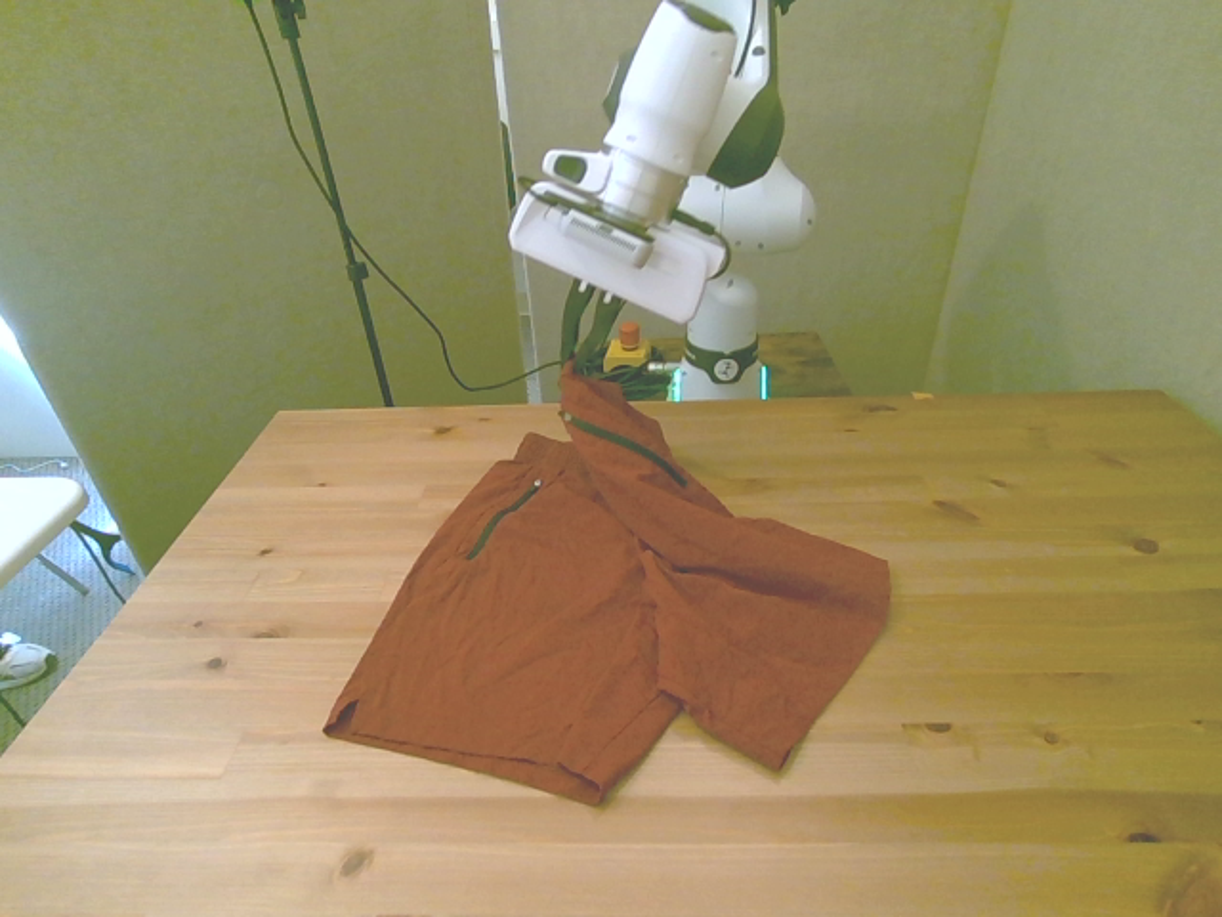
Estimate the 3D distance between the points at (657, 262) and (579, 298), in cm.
8.9
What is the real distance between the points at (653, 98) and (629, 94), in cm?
2.6
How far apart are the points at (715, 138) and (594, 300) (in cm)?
19.5
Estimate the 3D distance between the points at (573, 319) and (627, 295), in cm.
6.4
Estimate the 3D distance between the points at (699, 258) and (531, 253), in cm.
16.7
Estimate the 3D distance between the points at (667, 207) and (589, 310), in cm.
12.7
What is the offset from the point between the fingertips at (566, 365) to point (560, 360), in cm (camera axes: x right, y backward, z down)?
-0.5, 1.3, -0.4
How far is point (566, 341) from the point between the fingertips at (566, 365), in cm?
3.2
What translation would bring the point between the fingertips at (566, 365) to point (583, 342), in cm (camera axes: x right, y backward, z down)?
1.9, 2.6, -2.0
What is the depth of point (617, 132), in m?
0.671
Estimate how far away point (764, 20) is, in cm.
79.6
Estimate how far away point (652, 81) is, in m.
0.639
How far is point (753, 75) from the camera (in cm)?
77.4
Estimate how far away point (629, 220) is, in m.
0.699
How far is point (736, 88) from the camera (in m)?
0.730
